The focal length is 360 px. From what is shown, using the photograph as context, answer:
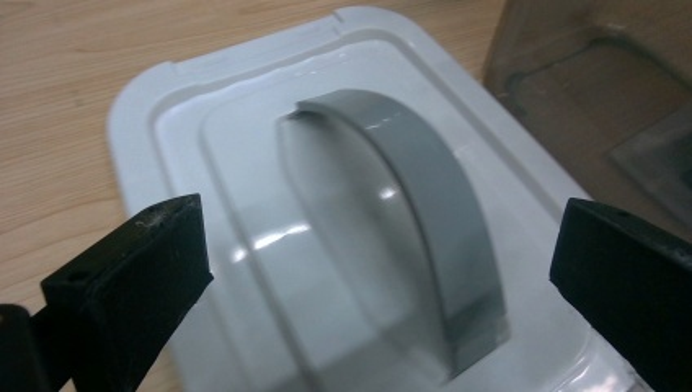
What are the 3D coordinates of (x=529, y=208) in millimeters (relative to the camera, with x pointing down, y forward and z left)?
(5, 160, -83)

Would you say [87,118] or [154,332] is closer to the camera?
[154,332]

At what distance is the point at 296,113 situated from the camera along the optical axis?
17.8cm

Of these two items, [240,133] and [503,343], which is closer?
[503,343]

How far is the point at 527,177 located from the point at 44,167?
217 millimetres

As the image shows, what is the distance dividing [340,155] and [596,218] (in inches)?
4.42

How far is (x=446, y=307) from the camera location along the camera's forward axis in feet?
0.359

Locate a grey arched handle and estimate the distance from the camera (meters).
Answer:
[425, 213], 0.106 meters

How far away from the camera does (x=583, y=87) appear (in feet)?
0.656

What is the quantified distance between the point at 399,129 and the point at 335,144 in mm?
58

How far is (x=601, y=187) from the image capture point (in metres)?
0.168

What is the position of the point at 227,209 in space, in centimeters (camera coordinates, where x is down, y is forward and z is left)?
(0.6, 15.2, 5.1)

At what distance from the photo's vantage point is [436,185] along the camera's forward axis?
0.111 meters

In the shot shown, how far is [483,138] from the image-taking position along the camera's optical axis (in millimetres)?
176

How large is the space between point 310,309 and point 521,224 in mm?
98

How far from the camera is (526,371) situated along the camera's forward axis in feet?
0.416

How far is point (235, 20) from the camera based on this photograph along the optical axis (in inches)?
8.26
